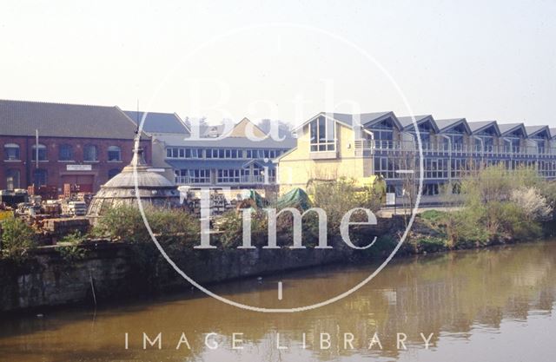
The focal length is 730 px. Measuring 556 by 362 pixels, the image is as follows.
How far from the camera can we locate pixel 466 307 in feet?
70.8

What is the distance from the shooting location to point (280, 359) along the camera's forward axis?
54.0 ft

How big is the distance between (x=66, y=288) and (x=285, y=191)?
2319cm

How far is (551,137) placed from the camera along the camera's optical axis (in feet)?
198

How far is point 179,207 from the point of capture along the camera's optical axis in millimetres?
27047

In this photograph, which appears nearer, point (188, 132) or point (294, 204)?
point (294, 204)

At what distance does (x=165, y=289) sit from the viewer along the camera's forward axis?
909 inches

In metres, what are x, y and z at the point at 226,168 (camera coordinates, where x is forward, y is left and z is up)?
(59.25, 4.21, 0.99)

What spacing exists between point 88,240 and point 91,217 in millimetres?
4198

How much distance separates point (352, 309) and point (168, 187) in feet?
31.1

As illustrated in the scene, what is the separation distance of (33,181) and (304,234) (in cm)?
2526

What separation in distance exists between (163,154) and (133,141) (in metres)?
4.66

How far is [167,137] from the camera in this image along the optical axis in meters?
59.2

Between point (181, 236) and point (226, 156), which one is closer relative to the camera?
point (181, 236)

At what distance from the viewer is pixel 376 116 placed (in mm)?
44156

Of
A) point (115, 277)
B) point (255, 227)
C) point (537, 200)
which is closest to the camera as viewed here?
point (115, 277)

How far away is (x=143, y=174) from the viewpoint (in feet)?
89.7

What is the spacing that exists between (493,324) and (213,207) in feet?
49.0

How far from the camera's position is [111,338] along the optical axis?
17.9m

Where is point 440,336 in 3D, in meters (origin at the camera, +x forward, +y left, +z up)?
(18.33, -4.08, -3.92)

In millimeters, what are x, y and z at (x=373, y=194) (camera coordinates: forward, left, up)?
(34219, -4516, -654)

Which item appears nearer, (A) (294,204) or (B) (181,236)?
(B) (181,236)

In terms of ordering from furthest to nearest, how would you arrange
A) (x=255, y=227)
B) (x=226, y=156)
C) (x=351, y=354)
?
1. (x=226, y=156)
2. (x=255, y=227)
3. (x=351, y=354)
